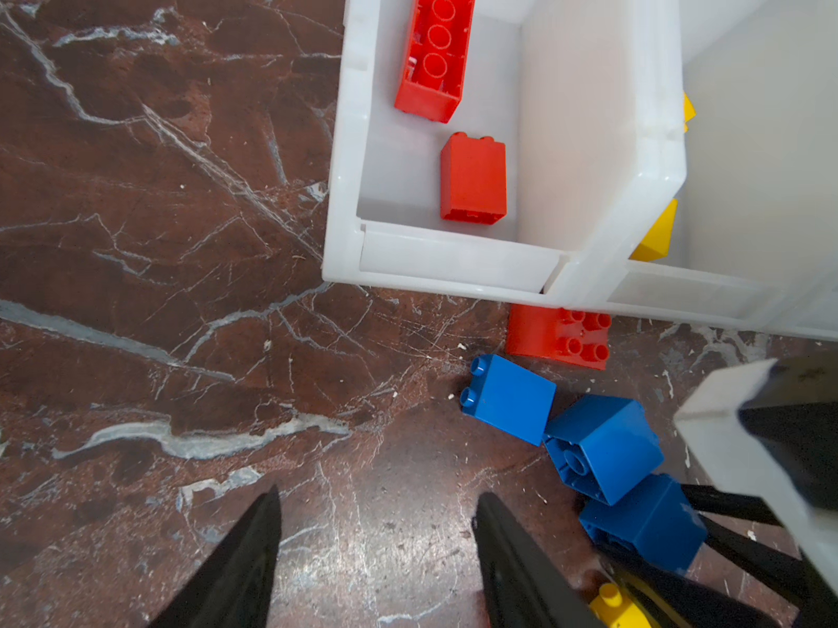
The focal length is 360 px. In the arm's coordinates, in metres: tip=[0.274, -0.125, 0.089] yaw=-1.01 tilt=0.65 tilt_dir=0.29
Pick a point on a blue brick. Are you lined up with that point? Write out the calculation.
Blue brick: at (653, 524)
Spot straight below the gripper: (340, 449)
Offset right in the image ≈ 0.146 m
Offset up in the image ≈ -0.033 m
Image right, in the arm's axes = (cos(yaw), sin(yaw)) = (cos(-1.01), sin(-1.01)) = (0.532, -0.847)
Image up, in the arm's axes = (-sin(yaw), cos(yaw)) = (0.847, 0.532)
Move = offset right * image right + offset up * image up = 0.146 * (0.532, -0.847) + (-0.033) * (0.847, 0.532) = (0.050, -0.141) m
New position = tip + move = (0.274, -0.125) + (0.050, -0.141) = (0.324, -0.266) m
Length of the move = sqrt(0.050^2 + (-0.141)^2) = 0.150 m
Lined up (within 0.02 m)? 0.150 >= 0.02, so no
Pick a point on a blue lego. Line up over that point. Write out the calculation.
Blue lego: at (506, 397)
Spot straight below the gripper: (340, 449)
Offset right in the image ≈ 0.082 m
Offset up in the image ≈ 0.023 m
Image right, in the arm's axes = (cos(yaw), sin(yaw)) = (cos(-1.01), sin(-1.01)) = (0.532, -0.847)
Image up, in the arm's axes = (-sin(yaw), cos(yaw)) = (0.847, 0.532)
Move = offset right * image right + offset up * image up = 0.082 * (0.532, -0.847) + 0.023 * (0.847, 0.532) = (0.063, -0.057) m
New position = tip + move = (0.274, -0.125) + (0.063, -0.057) = (0.337, -0.182) m
Length of the move = sqrt(0.063^2 + (-0.057)^2) = 0.085 m
Lined up before the move (within 0.02 m)? 0.085 >= 0.02, so no
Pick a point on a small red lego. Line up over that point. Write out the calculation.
Small red lego: at (475, 186)
Spot straight below the gripper: (340, 449)
Offset right in the image ≈ 0.067 m
Offset up in the image ≈ 0.125 m
Image right, in the arm's axes = (cos(yaw), sin(yaw)) = (cos(-1.01), sin(-1.01)) = (0.532, -0.847)
Image up, in the arm's axes = (-sin(yaw), cos(yaw)) = (0.847, 0.532)
Move = offset right * image right + offset up * image up = 0.067 * (0.532, -0.847) + 0.125 * (0.847, 0.532) = (0.142, 0.010) m
New position = tip + move = (0.274, -0.125) + (0.142, 0.010) = (0.416, -0.115) m
Length of the move = sqrt(0.142^2 + 0.010^2) = 0.142 m
Lined up before the move (within 0.02 m)? 0.142 >= 0.02, so no
